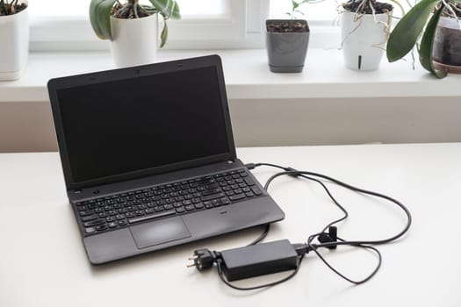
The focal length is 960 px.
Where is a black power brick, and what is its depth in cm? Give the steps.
Location: (252, 259)
Endpoints: (189, 266), (306, 252)
Apparent size = sqrt((306 - 189)^2 + (266 - 252)^2) = 118 px
Actual size: about 21.1 cm
Distance from the camera = focal length * actual size / apparent size = 960 * 21.1 / 118 = 171.7 cm
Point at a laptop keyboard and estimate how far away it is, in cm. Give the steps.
Location: (166, 200)
Endpoints: (80, 217), (254, 182)
Apparent size = sqrt((254 - 80)^2 + (217 - 182)^2) = 177 px
Actual size: about 34.9 cm
Distance from the camera = focal length * actual size / apparent size = 960 * 34.9 / 177 = 189.3 cm
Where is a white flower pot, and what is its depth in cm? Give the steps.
Location: (363, 39)
Endpoints: (360, 69), (367, 14)
Apparent size = sqrt((367 - 360)^2 + (69 - 14)^2) = 55 px
Actual size: about 12.9 cm
Distance from the camera = focal length * actual size / apparent size = 960 * 12.9 / 55 = 225.2 cm
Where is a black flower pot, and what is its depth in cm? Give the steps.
Location: (286, 45)
Endpoints: (285, 72), (288, 19)
Apparent size = sqrt((288 - 285)^2 + (72 - 19)^2) = 53 px
Actual size: about 12.1 cm
Distance from the camera = focal length * actual size / apparent size = 960 * 12.1 / 53 = 219.2 cm
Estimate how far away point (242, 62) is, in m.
2.330
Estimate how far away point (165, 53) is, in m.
2.380
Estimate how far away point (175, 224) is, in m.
1.832
